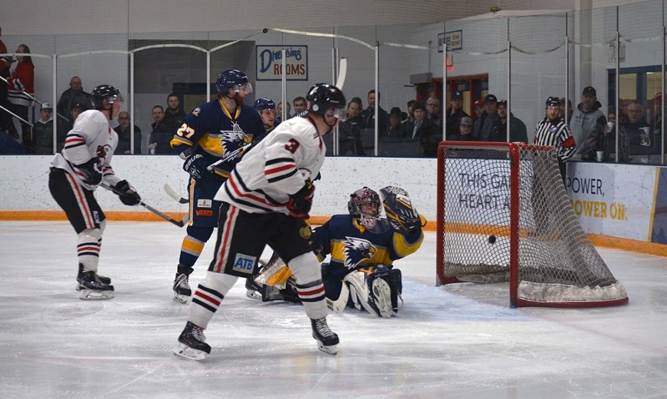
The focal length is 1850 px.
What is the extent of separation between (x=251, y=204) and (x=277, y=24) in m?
17.6

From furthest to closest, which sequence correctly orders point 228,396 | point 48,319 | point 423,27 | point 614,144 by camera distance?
1. point 423,27
2. point 614,144
3. point 48,319
4. point 228,396

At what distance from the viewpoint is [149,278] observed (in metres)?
11.5

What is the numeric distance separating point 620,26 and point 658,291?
575 cm

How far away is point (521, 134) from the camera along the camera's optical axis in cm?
1744

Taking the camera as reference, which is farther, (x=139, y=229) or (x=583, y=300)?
(x=139, y=229)

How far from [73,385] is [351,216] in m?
3.15

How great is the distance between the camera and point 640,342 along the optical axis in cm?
784

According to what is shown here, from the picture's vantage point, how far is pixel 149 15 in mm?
24375

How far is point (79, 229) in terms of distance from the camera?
9.77 metres

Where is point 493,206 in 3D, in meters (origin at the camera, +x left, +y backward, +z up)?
(-1.09, -12.61, -0.05)

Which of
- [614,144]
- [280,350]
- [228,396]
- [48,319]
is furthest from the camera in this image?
[614,144]

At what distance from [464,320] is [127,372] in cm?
250

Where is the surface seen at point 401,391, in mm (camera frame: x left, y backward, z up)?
(-230, -6219, -647)

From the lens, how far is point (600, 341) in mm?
7855

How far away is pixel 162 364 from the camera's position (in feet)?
22.9

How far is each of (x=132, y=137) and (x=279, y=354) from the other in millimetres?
12061

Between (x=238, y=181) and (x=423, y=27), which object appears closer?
(x=238, y=181)

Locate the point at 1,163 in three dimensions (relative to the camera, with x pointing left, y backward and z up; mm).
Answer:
(3407, -18969, 372)

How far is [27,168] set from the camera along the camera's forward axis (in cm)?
1903

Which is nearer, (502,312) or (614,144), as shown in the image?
(502,312)

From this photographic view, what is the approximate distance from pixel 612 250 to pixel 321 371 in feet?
26.3

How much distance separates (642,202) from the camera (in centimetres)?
1402
